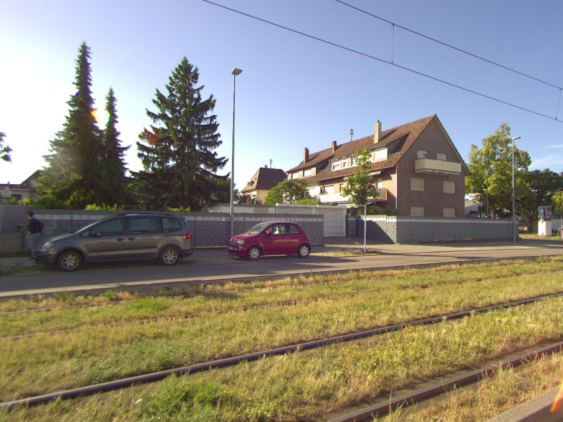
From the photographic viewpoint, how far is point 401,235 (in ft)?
78.3

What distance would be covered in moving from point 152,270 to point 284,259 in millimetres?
5030

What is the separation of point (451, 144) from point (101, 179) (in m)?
32.8

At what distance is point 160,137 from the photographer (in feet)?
119

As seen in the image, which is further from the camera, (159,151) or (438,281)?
(159,151)

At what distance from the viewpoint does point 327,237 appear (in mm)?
23332

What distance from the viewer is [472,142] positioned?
160 ft

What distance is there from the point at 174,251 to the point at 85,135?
17334 mm

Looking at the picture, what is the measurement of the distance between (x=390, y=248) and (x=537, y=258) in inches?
237

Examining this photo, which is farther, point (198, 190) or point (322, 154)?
point (322, 154)

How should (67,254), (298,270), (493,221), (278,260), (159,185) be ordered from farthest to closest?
1. (159,185)
2. (493,221)
3. (278,260)
4. (67,254)
5. (298,270)

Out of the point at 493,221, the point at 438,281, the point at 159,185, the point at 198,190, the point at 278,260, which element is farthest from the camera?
the point at 198,190

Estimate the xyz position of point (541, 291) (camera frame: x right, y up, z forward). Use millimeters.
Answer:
(5694, -1685, 7512)

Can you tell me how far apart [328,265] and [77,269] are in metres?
7.43

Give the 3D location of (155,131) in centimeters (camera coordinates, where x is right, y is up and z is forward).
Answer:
(-1292, 785, 3571)

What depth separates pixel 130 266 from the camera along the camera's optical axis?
10.7 metres

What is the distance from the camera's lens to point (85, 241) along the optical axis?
10.7m

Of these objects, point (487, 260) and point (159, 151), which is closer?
point (487, 260)

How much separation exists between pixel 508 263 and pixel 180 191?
28871 millimetres

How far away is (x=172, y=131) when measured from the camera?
113ft

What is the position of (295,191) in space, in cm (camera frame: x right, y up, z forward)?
(174, 239, 4406)

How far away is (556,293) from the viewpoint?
6.89m

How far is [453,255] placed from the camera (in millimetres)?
14732
